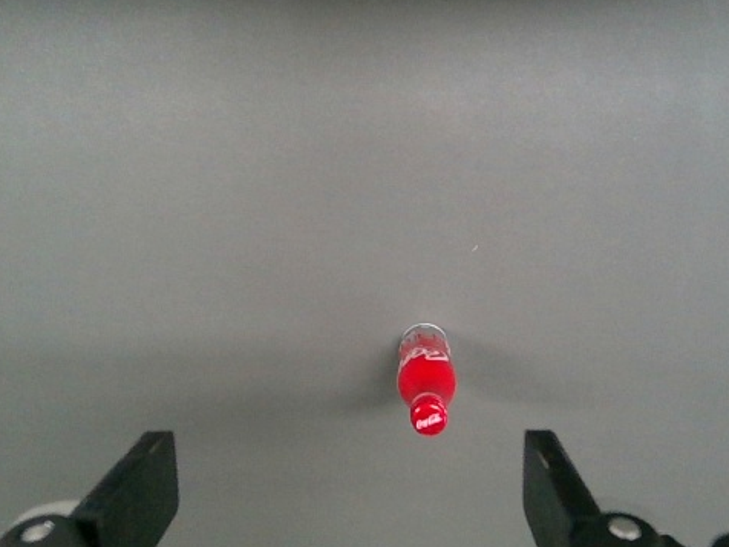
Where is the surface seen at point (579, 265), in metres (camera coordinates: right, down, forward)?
(0.220, -0.008, 0.616)

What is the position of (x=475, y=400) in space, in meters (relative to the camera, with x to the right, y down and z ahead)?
(0.118, 0.135, 0.652)

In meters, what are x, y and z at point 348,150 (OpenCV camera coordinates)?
(-0.016, -0.123, 0.605)

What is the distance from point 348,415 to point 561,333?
0.789 ft

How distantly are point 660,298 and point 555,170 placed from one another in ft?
0.56

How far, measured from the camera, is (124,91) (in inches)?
23.81

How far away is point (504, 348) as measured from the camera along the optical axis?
639 millimetres

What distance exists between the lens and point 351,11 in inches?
22.72

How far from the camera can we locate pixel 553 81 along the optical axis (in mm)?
581

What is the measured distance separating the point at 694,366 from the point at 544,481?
0.60m

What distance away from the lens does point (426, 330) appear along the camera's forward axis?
63.3 centimetres

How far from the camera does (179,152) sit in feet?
2.01

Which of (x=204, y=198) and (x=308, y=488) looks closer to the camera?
(x=204, y=198)

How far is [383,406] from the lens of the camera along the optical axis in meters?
0.66

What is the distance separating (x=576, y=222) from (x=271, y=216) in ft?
1.02

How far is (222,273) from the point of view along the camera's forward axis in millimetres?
636

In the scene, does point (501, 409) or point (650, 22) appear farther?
point (501, 409)

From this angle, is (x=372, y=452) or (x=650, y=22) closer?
(x=650, y=22)

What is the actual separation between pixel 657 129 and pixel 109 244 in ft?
1.85

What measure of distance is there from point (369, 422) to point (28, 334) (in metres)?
0.37

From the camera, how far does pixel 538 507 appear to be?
128 mm
